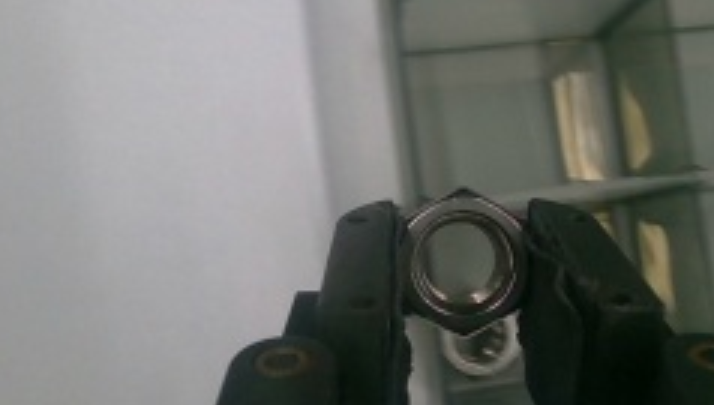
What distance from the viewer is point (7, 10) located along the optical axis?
0.18m

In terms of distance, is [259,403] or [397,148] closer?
[259,403]

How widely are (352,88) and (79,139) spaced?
2.94 inches

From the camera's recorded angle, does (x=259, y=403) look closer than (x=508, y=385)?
Yes

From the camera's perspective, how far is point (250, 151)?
0.18 m

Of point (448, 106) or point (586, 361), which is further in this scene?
point (448, 106)

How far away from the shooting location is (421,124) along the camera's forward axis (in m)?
0.18

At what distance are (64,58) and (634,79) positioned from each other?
15.5 centimetres

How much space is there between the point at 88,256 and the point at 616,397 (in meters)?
0.15

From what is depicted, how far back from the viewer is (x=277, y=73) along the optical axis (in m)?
0.18

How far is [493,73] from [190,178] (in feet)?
0.29

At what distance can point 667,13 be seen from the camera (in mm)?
146

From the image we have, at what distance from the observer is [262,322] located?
179mm

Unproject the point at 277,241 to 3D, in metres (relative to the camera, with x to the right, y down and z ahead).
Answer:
(-0.021, 0.011, 0.180)

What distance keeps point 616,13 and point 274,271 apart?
0.374 feet

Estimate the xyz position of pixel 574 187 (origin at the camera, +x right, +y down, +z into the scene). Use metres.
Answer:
(0.060, -0.004, 0.175)

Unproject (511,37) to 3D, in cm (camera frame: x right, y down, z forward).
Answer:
(4.3, -4.6, 17.9)

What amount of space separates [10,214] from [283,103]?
0.254 feet

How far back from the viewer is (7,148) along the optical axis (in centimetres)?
18.0

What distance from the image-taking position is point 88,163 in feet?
0.59

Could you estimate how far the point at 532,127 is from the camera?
0.18 m
